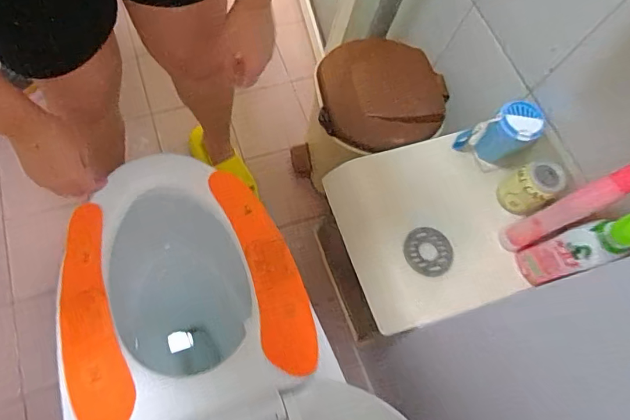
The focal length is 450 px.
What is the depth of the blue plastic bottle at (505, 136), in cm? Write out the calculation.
Endpoints: (457, 151), (534, 103)
Actual size ≈ 15.7 cm
Apparent size = √((534 - 457)² + (151 - 103)²) = 91 px
Depth = focal length × actual size / apparent size = 450 × 15.7 / 91 = 77.6 cm
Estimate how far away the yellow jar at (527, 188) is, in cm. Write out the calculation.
Endpoints: (499, 203), (565, 170)
Actual size ≈ 12.4 cm
Apparent size = √((565 - 499)² + (203 - 170)²) = 74 px
Depth = focal length × actual size / apparent size = 450 × 12.4 / 74 = 75.4 cm
